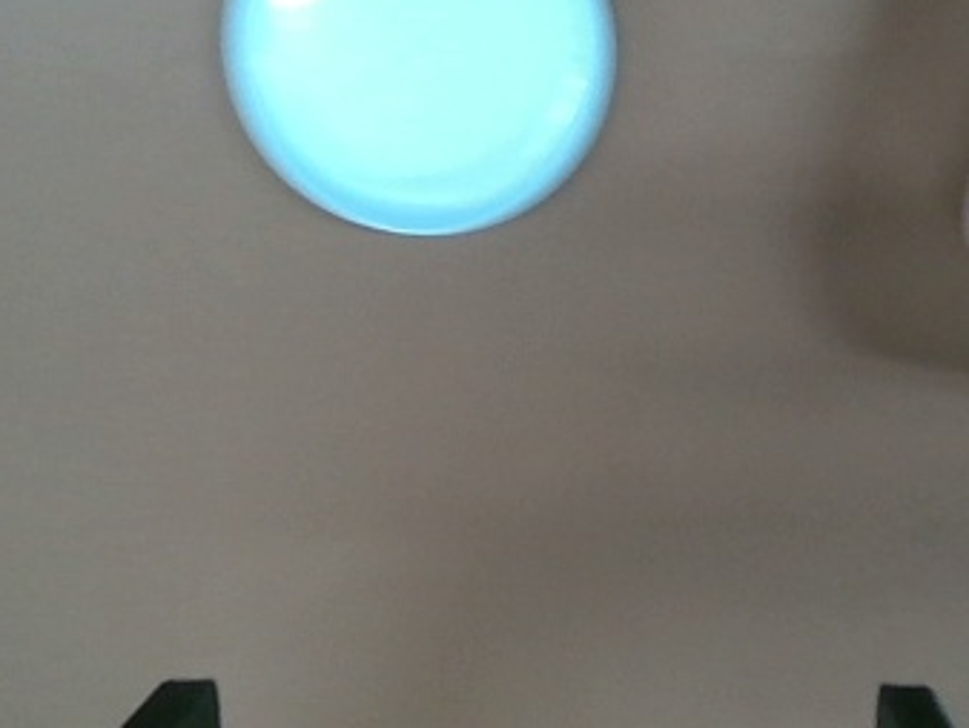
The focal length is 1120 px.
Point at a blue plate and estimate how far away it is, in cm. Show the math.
Position in the image: (419, 21)
Edges: (225, 45), (612, 45)
Apparent span = 612 - 225 = 387 px
Physical span ≈ 19.4 cm
Distance from the camera = focal length × physical span / apparent span = 1120 × 19.4 / 387 = 56.1 cm
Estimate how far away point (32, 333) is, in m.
0.58
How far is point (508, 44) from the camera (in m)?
0.58
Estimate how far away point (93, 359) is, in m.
0.59
